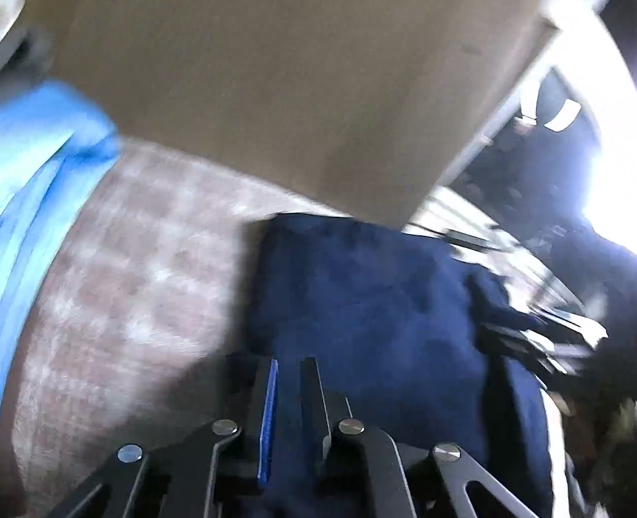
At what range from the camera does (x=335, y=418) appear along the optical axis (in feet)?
0.271

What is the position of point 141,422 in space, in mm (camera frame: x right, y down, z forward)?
(-80, 74, 111)

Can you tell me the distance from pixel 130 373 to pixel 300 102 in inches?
8.77

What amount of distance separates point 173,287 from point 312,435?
12.3 cm

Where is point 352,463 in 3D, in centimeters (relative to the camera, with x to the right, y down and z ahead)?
(1.0, 5.1, 6.6)

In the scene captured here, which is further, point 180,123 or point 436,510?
point 180,123

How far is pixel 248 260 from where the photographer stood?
0.665ft

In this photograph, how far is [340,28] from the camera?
0.618 feet

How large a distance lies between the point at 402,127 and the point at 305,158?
0.300 ft

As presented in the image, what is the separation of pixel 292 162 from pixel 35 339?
0.771ft

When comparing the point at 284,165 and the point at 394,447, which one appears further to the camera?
the point at 284,165

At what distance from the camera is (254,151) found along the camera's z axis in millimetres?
251

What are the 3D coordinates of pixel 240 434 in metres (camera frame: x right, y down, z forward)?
(-0.020, 0.046, 0.071)

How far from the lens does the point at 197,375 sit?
0.140 meters

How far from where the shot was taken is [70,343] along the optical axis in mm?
112

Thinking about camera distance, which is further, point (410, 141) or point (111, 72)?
point (410, 141)

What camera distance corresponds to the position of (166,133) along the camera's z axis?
0.221 m

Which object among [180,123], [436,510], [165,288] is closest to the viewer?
[436,510]

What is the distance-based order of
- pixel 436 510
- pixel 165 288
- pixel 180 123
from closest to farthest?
pixel 436 510 < pixel 165 288 < pixel 180 123

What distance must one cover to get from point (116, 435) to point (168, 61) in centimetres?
24.8

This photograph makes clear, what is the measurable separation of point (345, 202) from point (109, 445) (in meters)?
0.275

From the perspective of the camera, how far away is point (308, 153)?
0.262 m

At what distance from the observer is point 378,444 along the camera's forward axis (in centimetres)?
6.7
